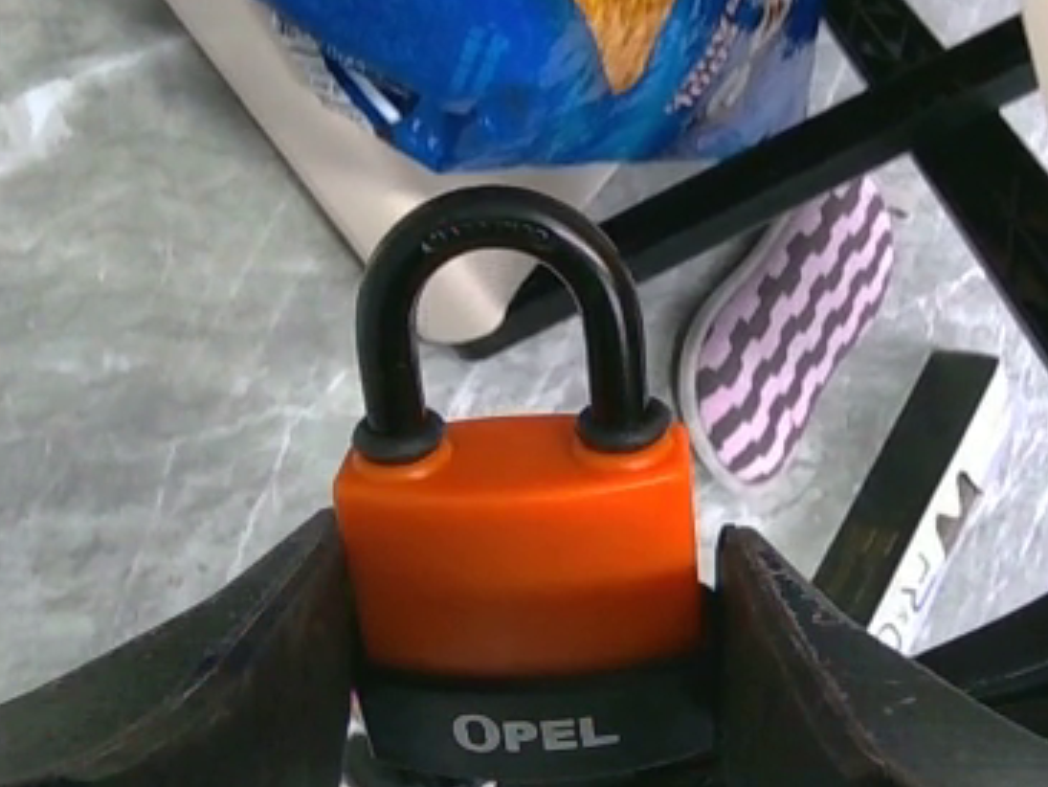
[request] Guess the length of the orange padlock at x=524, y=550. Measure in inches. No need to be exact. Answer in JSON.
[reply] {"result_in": 3}
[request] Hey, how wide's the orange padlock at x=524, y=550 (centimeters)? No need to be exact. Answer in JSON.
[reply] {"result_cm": 4}
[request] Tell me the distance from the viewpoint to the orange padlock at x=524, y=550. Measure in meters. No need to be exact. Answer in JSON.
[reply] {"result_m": 0.13}
